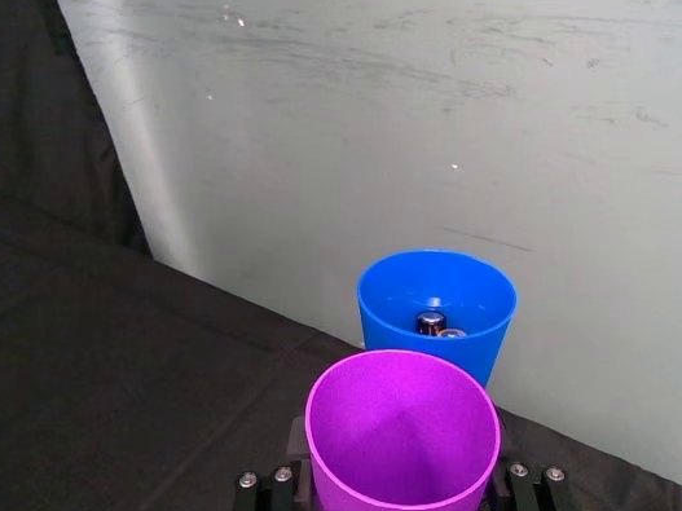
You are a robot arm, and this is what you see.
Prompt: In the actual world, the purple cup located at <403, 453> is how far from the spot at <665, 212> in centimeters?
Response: My estimate is 49.9 centimetres.

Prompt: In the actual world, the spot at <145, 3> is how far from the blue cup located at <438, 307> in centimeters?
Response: My estimate is 75.7 centimetres.

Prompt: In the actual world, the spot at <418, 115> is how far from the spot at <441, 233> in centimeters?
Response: My estimate is 16.2 centimetres.

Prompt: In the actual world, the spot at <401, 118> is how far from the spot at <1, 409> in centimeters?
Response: My estimate is 50.7 centimetres.

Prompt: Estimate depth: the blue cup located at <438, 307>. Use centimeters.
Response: 23.9 centimetres, roughly.

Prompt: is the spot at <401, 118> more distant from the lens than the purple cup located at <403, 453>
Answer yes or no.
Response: yes

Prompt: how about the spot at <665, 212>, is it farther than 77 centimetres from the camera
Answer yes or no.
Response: no

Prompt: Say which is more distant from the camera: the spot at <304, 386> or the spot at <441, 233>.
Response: The spot at <441, 233> is the farther one.

